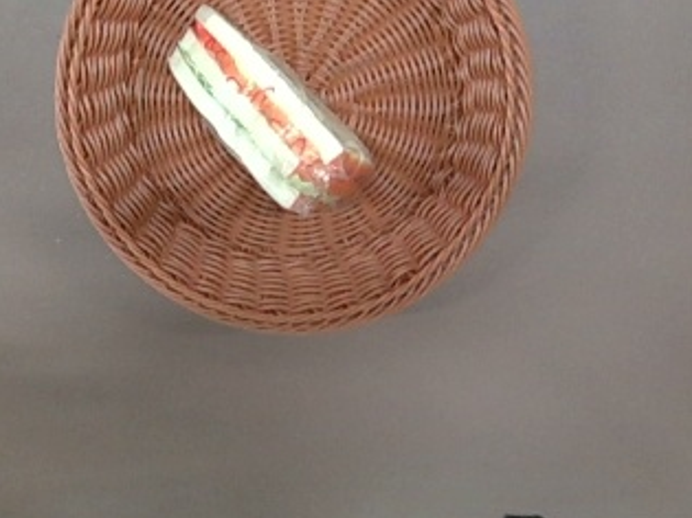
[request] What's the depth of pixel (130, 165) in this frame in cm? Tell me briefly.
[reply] 56.0 centimetres.
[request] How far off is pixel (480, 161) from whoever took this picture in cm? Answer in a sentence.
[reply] Pixel (480, 161) sits about 55.4 centimetres away.
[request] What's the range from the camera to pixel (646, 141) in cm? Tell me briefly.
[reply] Around 59.9 centimetres.
